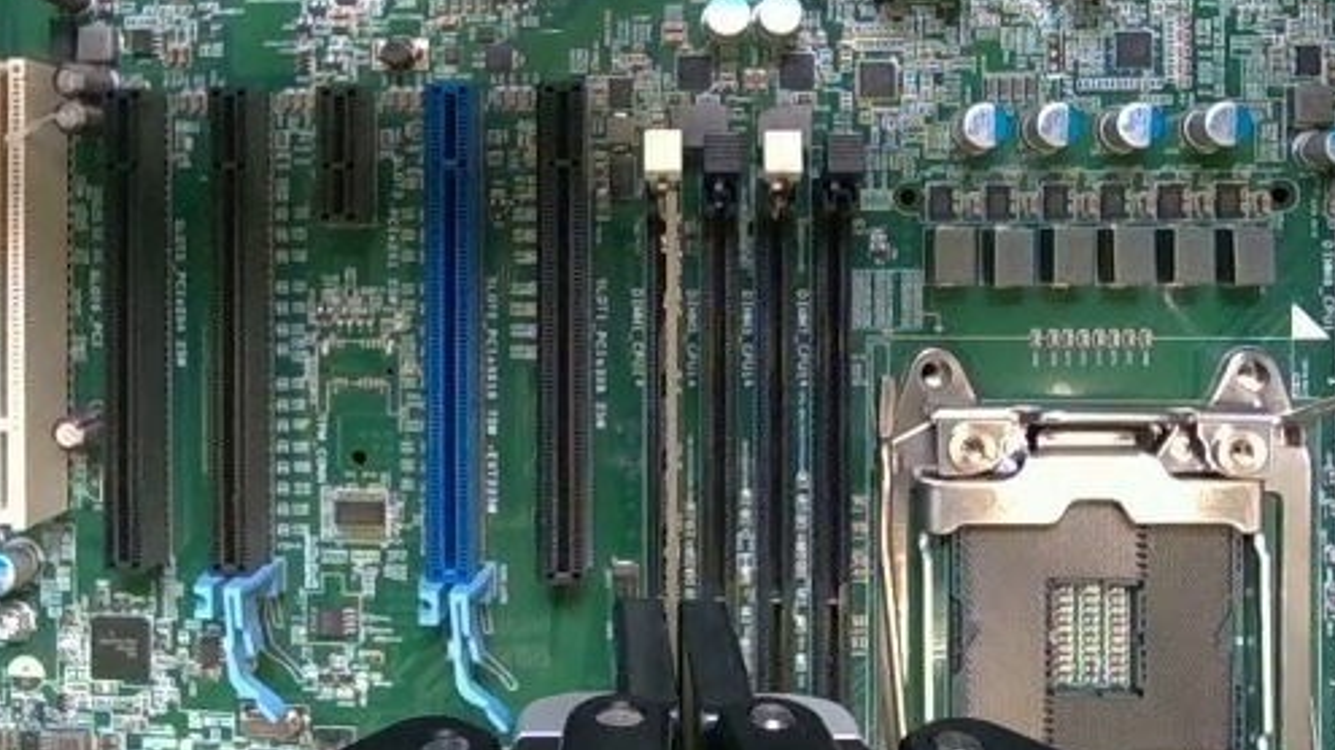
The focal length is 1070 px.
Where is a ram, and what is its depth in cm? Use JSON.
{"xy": [667, 381], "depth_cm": 19.0}
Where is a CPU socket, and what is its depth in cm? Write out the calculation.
Position in the image: (1093, 629)
Edge pixels: (883, 594), (1312, 597)
Size in pixels = sqrt((1312 - 883)^2 + (597 - 594)^2) = 429 px
Physical size: about 7.7 cm
Depth = focal length * physical size / size in pixels = 1070 * 7.7 / 429 = 19.2 cm
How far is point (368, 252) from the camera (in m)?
0.204
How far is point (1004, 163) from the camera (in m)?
0.196
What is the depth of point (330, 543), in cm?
20.4
